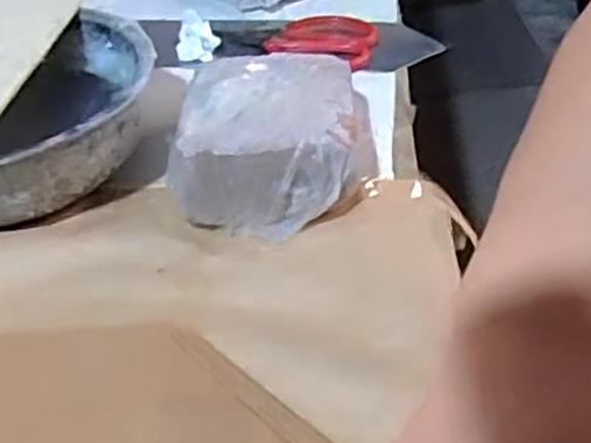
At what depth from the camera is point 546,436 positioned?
0.21 metres

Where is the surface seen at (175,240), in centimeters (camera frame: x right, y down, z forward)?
(-7.6, 1.2, 48.4)

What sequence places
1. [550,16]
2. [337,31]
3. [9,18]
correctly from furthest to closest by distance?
[550,16]
[337,31]
[9,18]

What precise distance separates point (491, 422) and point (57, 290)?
31.9cm

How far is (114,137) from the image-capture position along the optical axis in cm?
51.2

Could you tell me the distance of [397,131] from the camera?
571 millimetres

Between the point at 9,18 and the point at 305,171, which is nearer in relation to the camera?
the point at 305,171

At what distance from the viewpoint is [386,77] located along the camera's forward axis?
2.109 feet

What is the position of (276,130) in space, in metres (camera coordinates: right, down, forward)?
(-0.012, -0.057, 0.473)

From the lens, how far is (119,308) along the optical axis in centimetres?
44.4

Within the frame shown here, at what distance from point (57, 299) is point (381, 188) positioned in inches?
8.74

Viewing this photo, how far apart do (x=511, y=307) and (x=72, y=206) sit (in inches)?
13.64

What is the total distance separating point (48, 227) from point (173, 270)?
10.4 centimetres

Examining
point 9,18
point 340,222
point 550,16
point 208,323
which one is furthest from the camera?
point 550,16

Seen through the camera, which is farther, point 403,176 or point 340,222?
point 403,176

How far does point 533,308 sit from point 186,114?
30.4 centimetres

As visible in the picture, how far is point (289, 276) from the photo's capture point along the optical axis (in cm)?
45.2

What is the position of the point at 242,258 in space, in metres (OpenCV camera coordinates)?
(-0.033, 0.023, 0.471)

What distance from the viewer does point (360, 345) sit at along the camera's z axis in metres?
0.41

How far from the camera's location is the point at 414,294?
0.43 m

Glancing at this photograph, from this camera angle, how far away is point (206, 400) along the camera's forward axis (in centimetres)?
36.7

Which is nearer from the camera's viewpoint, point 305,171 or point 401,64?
point 305,171
